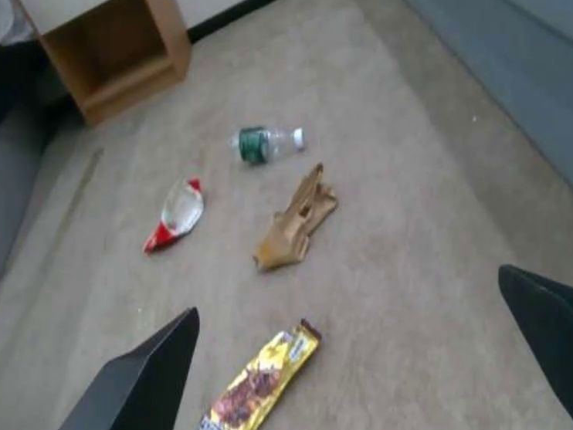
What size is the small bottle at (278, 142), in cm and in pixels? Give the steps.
True size: about 15.7 cm
Opposite edges: (234, 148), (304, 140)
Size in the image = sqrt((304 - 234)^2 + (148 - 140)^2) = 70 px
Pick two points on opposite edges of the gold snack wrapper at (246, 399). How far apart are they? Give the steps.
True size: about 6.6 cm
Opposite edges: (229, 386), (267, 414)
Size in the image = sqrt((267 - 229)^2 + (414 - 386)^2) = 47 px
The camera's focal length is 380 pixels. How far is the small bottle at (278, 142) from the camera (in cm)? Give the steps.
Depth = focal length * true size / size in the image = 380 * 15.7 / 70 = 85.2 cm
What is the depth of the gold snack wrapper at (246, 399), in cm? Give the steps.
Depth = focal length * true size / size in the image = 380 * 6.6 / 47 = 53.4 cm
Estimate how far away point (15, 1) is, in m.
1.190
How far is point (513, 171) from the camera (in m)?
0.616
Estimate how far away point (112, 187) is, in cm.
105.9
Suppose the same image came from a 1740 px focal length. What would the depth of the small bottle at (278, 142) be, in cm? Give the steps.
Depth = focal length * true size / size in the image = 1740 * 15.7 / 70 = 390.3 cm
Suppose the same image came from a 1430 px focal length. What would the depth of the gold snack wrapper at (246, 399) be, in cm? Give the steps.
Depth = focal length * true size / size in the image = 1430 * 6.6 / 47 = 200.8 cm
